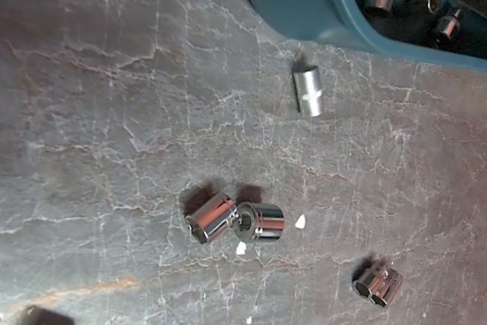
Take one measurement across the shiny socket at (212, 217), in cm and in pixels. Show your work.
Physical size ≈ 2.5 cm
Opposite edges: (191, 235), (234, 201)
Apparent size = √((234 - 191)² + (235 - 201)²) = 55 px
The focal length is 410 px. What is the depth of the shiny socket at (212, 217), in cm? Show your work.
Distance = focal length × physical size / apparent size = 410 × 2.5 / 55 = 18.6 cm
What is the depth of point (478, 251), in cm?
45.9
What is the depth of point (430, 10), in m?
0.258
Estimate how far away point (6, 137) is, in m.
0.145
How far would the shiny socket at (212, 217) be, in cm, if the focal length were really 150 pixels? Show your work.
Distance = focal length × physical size / apparent size = 150 × 2.5 / 55 = 6.8 cm
